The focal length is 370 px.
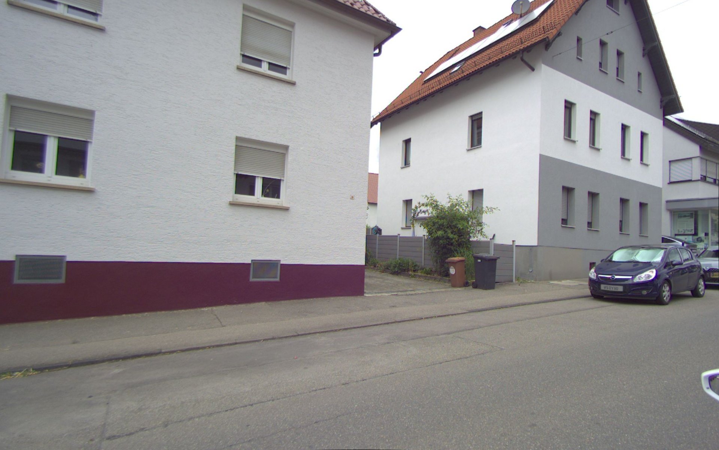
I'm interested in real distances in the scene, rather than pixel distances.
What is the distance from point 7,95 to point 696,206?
102ft

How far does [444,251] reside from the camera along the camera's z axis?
44.0 feet

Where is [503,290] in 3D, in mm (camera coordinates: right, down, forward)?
(4136, 1755, 10770)

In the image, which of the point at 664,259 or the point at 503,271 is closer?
the point at 664,259

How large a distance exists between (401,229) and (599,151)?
381 inches

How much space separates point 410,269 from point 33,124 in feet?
39.4

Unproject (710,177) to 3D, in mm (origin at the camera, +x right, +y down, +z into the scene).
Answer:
(22697, -3127, 23990)

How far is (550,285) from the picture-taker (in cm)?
1170

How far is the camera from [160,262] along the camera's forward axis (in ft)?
24.0

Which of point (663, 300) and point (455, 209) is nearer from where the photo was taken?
point (663, 300)

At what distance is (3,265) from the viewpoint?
20.2 ft

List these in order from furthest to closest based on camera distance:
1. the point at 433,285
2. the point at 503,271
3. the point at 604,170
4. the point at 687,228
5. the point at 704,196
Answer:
1. the point at 687,228
2. the point at 704,196
3. the point at 604,170
4. the point at 503,271
5. the point at 433,285

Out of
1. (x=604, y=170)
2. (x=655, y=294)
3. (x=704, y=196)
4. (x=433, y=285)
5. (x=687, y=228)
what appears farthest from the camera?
(x=687, y=228)

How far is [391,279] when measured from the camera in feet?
41.1

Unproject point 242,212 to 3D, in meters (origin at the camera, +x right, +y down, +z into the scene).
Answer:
(-2.65, -0.33, 8.16)

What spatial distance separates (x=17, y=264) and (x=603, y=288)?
12.5 metres

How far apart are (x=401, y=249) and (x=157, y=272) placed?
10893 mm

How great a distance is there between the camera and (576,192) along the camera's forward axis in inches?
579

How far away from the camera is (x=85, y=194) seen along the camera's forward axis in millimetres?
6718

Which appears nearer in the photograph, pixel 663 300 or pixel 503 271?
pixel 663 300

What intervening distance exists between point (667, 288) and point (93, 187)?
13199 mm

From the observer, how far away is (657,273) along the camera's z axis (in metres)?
9.13

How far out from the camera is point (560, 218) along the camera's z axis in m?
14.9
